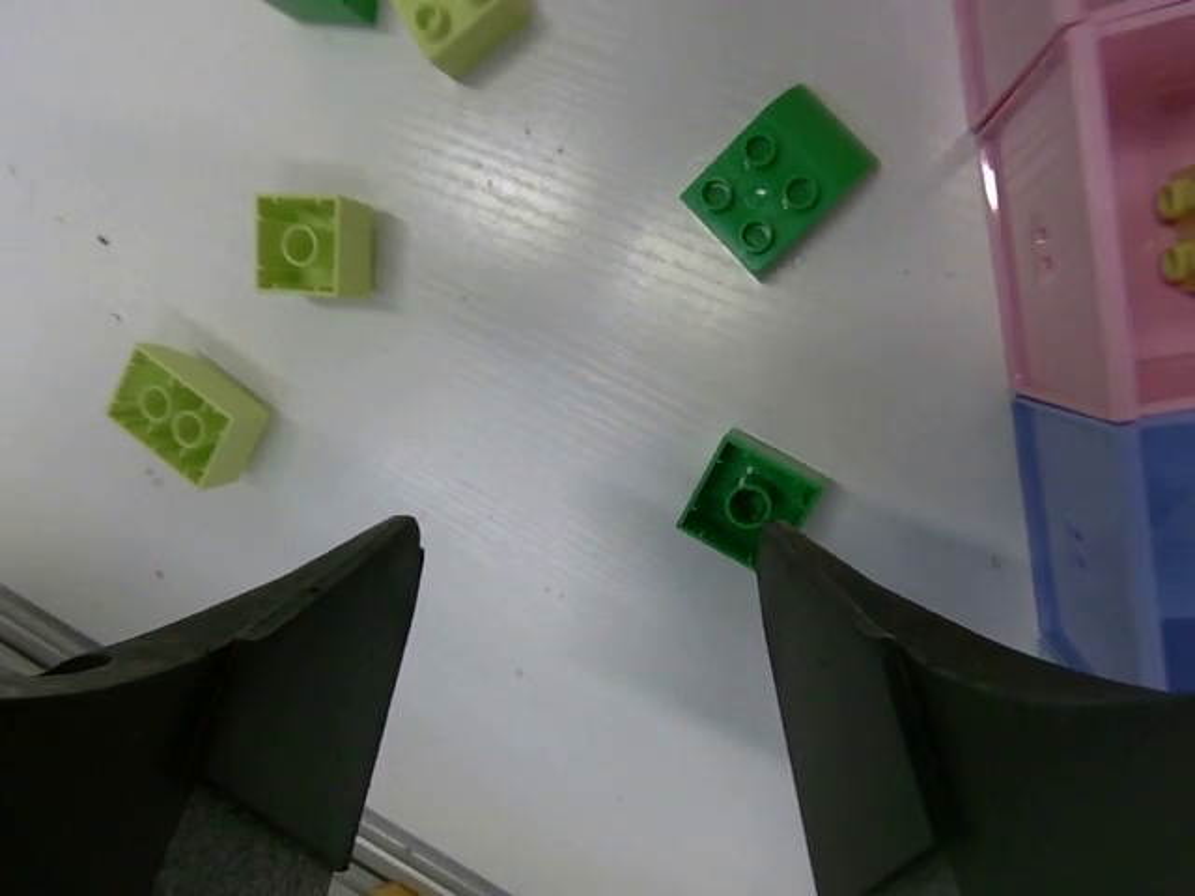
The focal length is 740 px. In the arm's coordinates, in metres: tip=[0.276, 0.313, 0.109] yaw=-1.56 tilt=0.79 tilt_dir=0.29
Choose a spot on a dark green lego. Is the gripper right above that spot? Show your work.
Dark green lego: pixel (794, 163)
Going straight down, the gripper lands at: (674, 470)
Error right in the image ≈ 0.036 m
Error up in the image ≈ 0.089 m
Image right, in the arm's axes = (cos(yaw), sin(yaw)) = (cos(-1.56), sin(-1.56)) = (0.011, -1.000)
Image up, in the arm's axes = (-sin(yaw), cos(yaw)) = (1.000, 0.011)
Move = error right × image right + error up × image up = 0.036 × (0.011, -1.000) + 0.089 × (1.000, 0.011) = (0.089, -0.035) m
New position = tip + move = (0.276, 0.313) + (0.089, -0.035) = (0.365, 0.278) m
Length of the move = √(0.089² + (-0.035)²) = 0.096 m
Lined up (within 0.02 m)? 0.096 ≥ 0.02, so no
